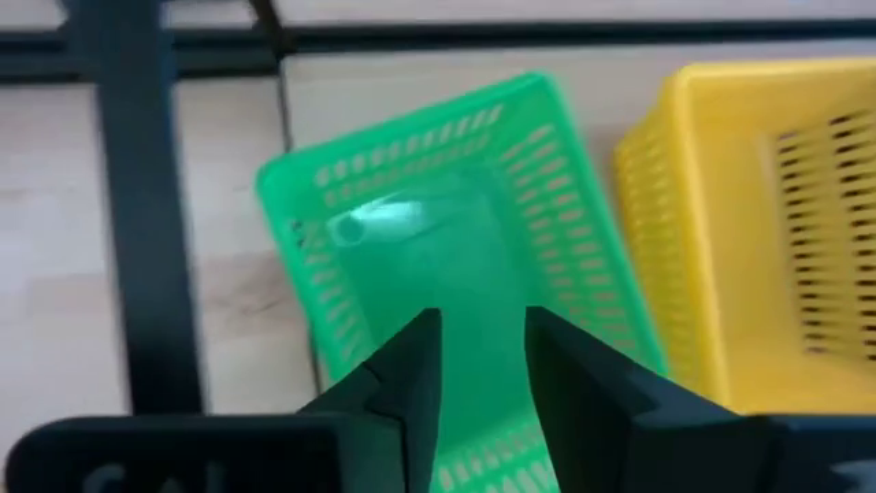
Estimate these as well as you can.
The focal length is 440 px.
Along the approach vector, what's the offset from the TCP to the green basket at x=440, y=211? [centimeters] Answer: 11.5
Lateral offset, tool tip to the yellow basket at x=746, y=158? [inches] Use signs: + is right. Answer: 6.2
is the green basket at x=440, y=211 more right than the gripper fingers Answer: no
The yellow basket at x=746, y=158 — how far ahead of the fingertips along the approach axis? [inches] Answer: 5.9
